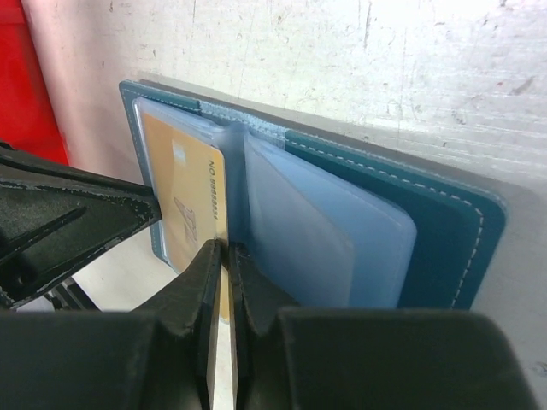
Operator: Is the target, the blue card holder at [456, 213], left or right of where the fingers are?
Robot: right
Operator: Is the target, the tan credit card at [185, 161], left or right of where the fingers are?
Robot: left
Operator: How far ahead along the tool axis is the tan credit card at [185, 161] from the TCP? Measure in mm. No need to be exact. Number only.
Robot: 28
